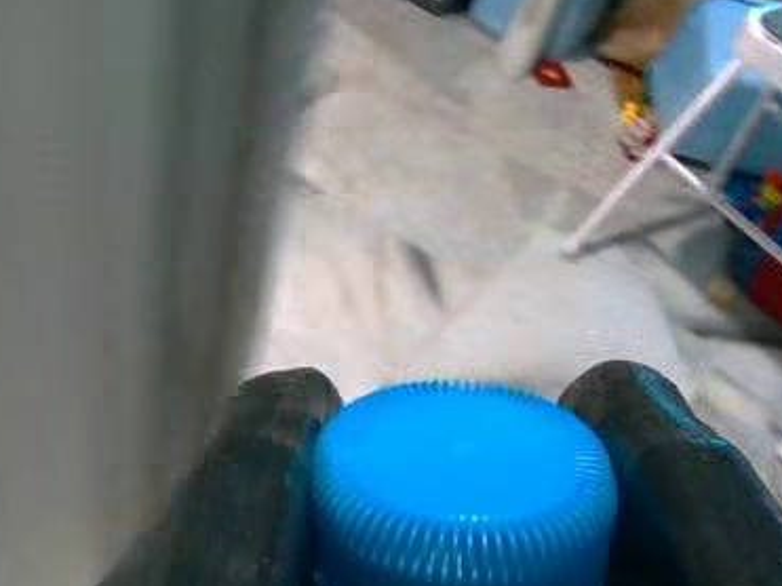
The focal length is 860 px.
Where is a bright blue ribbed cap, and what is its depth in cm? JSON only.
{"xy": [464, 517], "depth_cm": 6.9}
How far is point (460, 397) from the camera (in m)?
0.088
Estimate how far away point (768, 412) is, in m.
1.135
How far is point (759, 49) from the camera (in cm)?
95.1
